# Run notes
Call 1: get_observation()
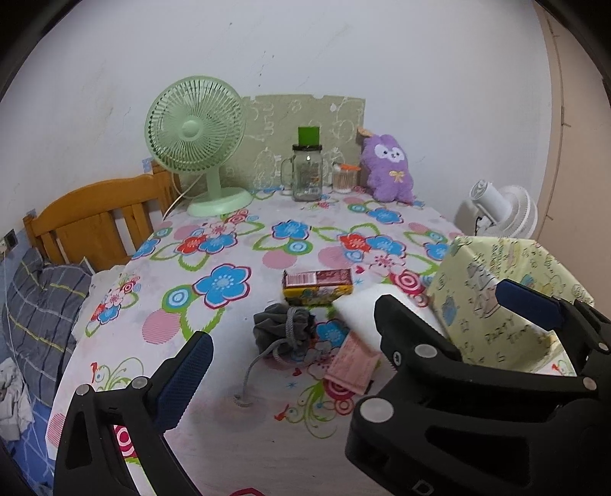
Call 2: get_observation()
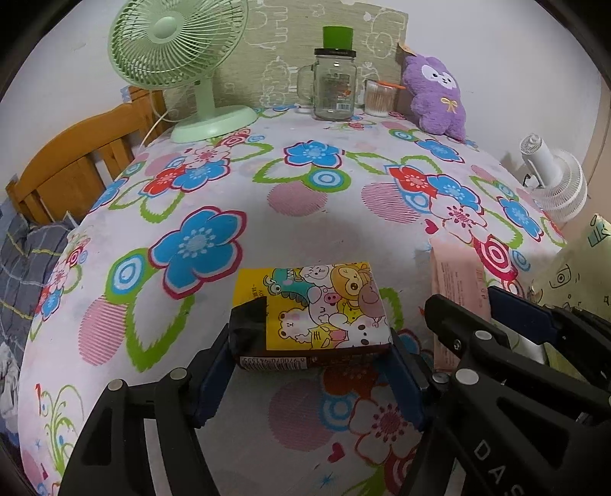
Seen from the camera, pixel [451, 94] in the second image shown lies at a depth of 12.3 inches.
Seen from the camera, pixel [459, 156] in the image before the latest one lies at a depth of 26.1 inches.
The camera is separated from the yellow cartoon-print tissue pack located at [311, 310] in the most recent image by 4.2 inches.
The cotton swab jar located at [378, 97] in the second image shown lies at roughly 14.7 inches from the camera.
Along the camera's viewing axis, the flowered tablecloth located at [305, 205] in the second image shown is 7.8 inches out.
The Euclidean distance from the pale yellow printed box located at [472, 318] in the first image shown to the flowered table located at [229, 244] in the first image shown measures 14.9 inches.
